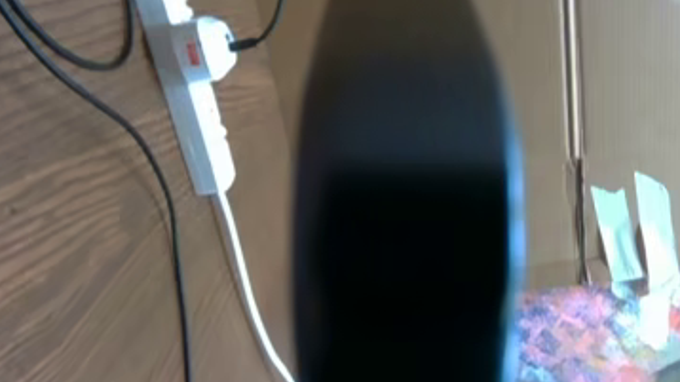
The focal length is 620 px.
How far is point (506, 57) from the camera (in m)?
0.91
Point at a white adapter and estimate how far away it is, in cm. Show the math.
Location: (188, 38)
Opposite edges: (160, 79), (235, 56)
Span in the image = sqrt((235 - 160)**2 + (79 - 56)**2) = 78 px
Real span ~ 6.5 cm
Depth = focal length * real span / span in the image = 620 * 6.5 / 78 = 51.7 cm
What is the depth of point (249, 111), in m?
0.78
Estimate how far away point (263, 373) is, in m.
0.69
